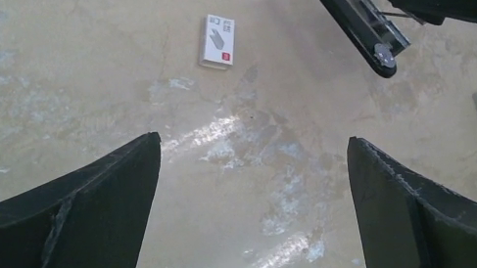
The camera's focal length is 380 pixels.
[request] How far away from the fingertips is the small white box? Answer 'null' if you can't see it.
[reply] 10.0 inches
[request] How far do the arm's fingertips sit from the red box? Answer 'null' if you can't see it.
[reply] null
